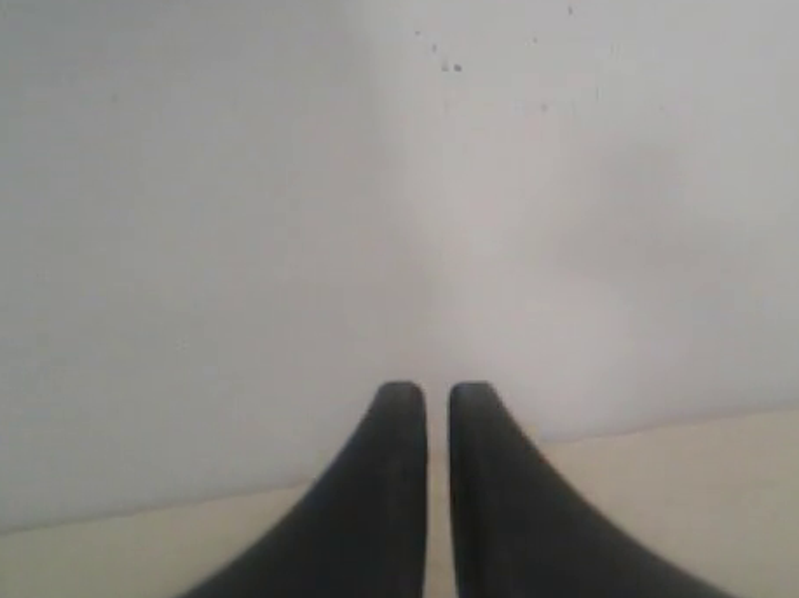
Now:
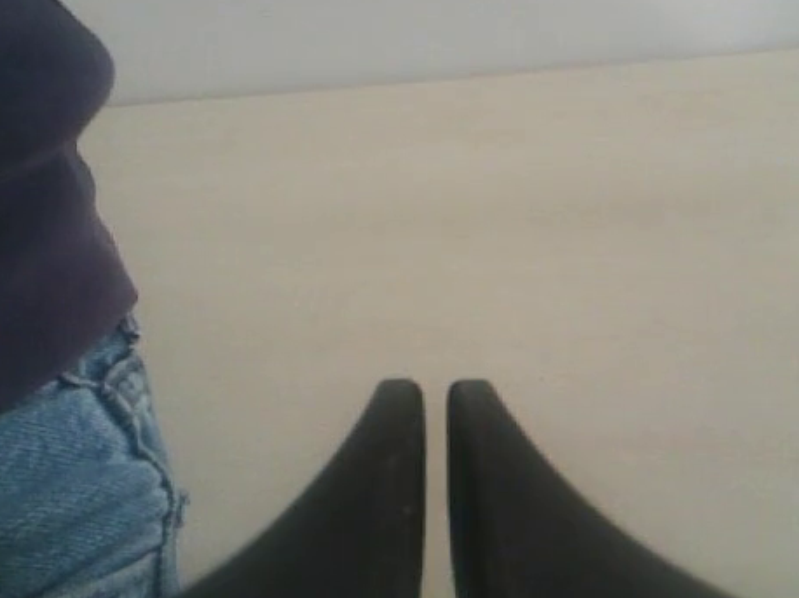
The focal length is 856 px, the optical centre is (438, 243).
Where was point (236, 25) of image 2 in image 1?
[105, 435]
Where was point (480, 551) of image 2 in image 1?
on the gripper
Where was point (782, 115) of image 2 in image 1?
[625, 499]
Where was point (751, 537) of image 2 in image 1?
out of view
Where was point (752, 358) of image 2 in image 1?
out of view
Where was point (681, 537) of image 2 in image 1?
out of view
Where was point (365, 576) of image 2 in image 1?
on the gripper
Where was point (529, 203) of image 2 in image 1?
out of view
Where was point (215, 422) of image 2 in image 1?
out of view
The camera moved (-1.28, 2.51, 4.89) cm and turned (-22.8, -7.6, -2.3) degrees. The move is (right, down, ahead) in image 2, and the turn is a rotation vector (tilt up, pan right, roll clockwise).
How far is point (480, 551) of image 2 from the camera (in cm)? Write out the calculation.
Match in image 1: it moves with the camera, so can't triangulate
Depth by eye ≈ 7.4 cm
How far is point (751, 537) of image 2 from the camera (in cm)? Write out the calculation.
Match in image 1: out of view, so can't triangulate
Depth by eye ≈ 31.4 cm
